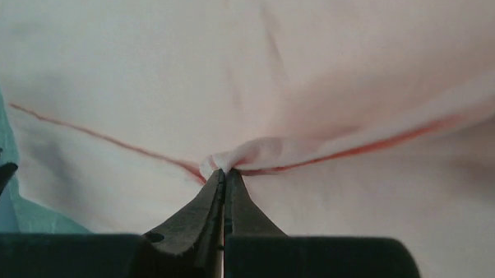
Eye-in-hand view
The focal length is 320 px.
Along the gripper's axis, how far is the cloth at (x=150, y=58) ahead of the jaws in inches?
5.6 in forward.
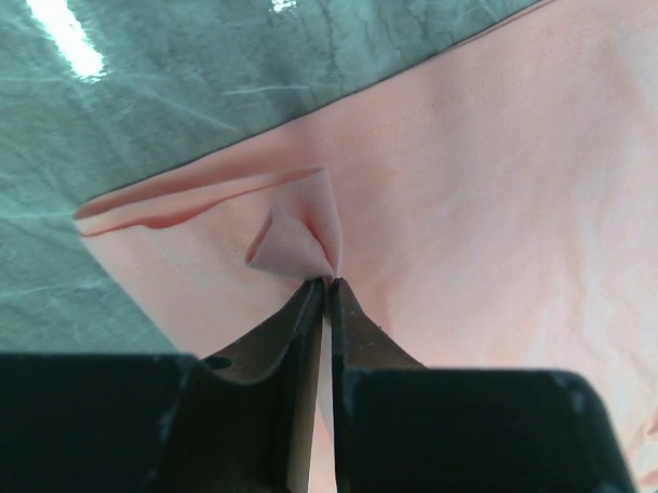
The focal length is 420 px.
Along the gripper's axis, how far is the pink cloth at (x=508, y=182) ahead of the jaws in inches?
2.8 in forward.
